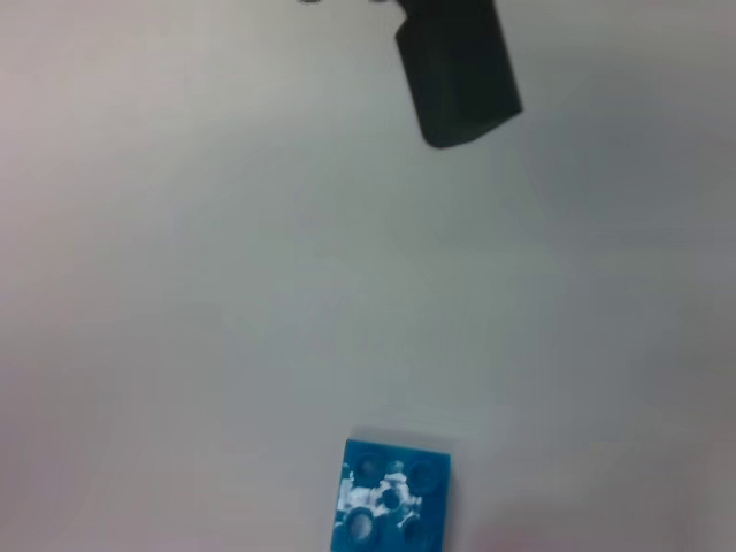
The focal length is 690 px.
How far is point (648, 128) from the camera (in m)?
0.246
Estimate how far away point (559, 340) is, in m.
0.221
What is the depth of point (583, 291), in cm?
22.6
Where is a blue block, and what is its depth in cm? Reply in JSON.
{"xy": [391, 498], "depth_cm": 19.9}
